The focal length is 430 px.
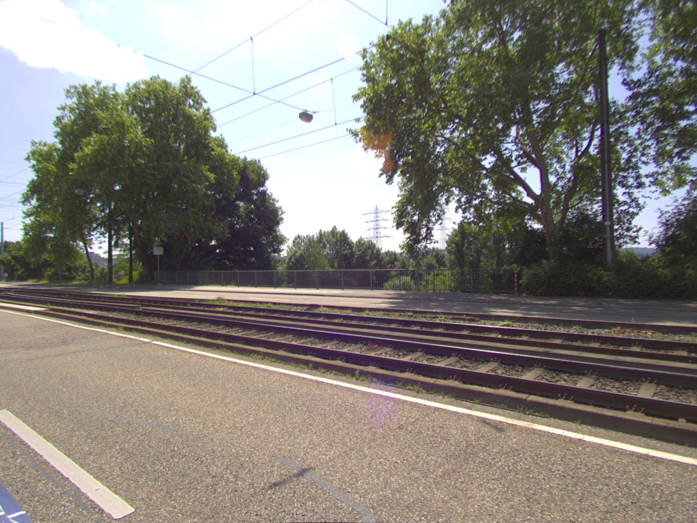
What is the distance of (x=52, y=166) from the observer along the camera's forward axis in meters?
41.0

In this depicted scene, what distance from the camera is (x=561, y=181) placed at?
1052 inches

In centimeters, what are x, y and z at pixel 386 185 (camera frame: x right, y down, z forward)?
(197, -384, 2283)

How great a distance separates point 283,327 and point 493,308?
28.0 ft

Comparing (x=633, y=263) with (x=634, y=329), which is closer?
(x=634, y=329)

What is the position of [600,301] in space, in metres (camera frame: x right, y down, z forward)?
(9.97, 1.55, 17.83)

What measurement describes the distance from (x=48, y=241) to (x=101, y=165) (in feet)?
98.4

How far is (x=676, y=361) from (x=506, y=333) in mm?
3404

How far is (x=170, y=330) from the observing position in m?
10.7

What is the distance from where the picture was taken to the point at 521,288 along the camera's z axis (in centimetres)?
2121

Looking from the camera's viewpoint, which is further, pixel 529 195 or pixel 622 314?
pixel 529 195

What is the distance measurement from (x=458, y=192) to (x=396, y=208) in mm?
5646

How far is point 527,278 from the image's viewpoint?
20.5 metres

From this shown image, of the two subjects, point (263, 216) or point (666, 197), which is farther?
point (263, 216)

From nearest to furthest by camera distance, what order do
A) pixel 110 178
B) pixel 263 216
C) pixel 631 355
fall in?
1. pixel 631 355
2. pixel 110 178
3. pixel 263 216

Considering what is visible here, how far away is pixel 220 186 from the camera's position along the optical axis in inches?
1844

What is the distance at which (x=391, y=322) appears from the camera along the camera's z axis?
12.5 meters

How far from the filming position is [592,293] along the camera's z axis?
18920mm

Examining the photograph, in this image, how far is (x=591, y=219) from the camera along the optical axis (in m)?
20.7

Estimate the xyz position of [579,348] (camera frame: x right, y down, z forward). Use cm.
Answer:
(454, 167, 884)

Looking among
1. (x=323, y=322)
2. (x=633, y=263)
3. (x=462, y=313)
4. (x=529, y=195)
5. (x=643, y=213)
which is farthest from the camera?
(x=643, y=213)

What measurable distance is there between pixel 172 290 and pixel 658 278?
32.6m

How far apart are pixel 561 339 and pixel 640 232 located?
19545 millimetres
